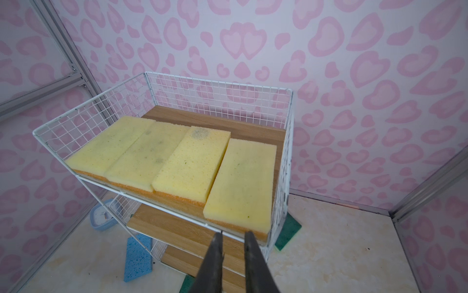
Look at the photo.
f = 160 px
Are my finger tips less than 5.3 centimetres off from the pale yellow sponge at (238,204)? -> No.
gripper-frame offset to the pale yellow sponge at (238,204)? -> Right: 0.5 centimetres; down: 4.3 centimetres; forward: 7.0 centimetres.
